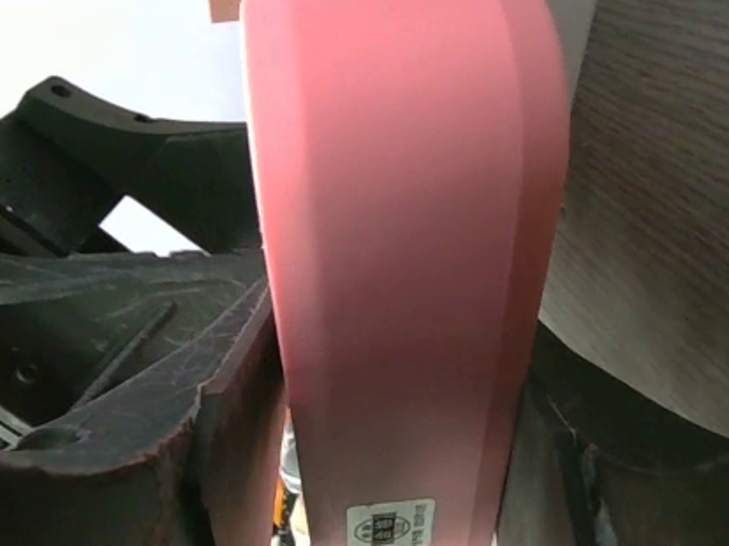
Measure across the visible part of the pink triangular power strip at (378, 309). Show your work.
Actual size ≈ 2.9 cm
Endpoints: (275, 318), (541, 296)
Apparent size = √((541 − 275)² + (318 − 296)²) = 267 px
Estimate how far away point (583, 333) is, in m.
0.18
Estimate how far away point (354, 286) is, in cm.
7.8
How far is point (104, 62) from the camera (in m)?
0.69
